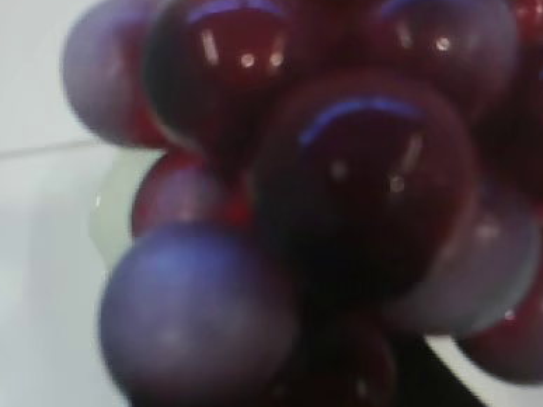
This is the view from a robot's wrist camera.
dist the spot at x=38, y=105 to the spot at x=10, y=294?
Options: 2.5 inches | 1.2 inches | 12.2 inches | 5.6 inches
5.6 inches
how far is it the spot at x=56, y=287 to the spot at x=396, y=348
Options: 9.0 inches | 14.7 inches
14.7 inches
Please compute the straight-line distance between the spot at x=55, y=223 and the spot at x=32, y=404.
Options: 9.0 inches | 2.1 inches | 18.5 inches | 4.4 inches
4.4 inches
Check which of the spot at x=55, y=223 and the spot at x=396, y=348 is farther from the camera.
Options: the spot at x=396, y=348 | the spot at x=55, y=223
the spot at x=55, y=223
